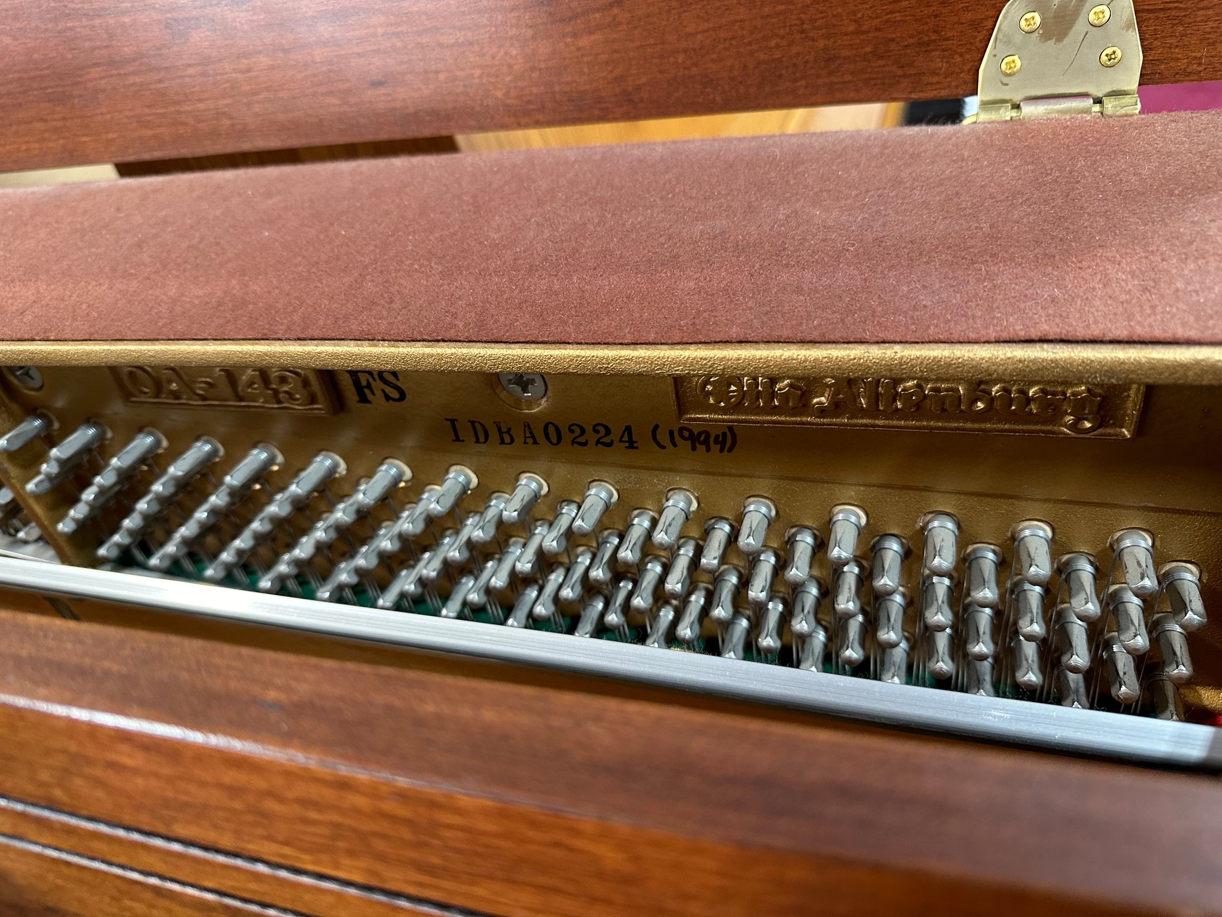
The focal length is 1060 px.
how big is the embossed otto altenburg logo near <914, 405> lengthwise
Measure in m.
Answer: About 0.120 meters
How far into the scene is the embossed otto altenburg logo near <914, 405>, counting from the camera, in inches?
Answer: About 11.0 inches
